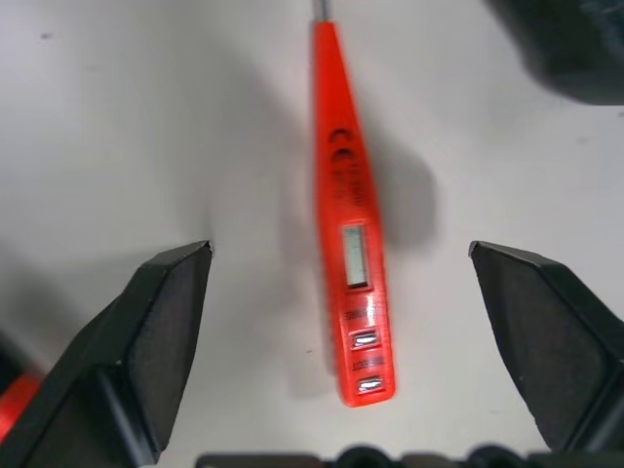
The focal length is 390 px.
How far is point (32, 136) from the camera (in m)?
0.08
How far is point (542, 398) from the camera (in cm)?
7.5
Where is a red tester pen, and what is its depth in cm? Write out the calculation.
Pixel: (349, 262)
Edges: (317, 205), (376, 199)
Size in the image = √((376 - 317)² + (205 - 199)²) = 59 px
Physical size ≈ 1.5 cm
Distance = focal length · physical size / size in the image = 390 · 1.5 / 59 = 9.9 cm
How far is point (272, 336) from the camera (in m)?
0.11
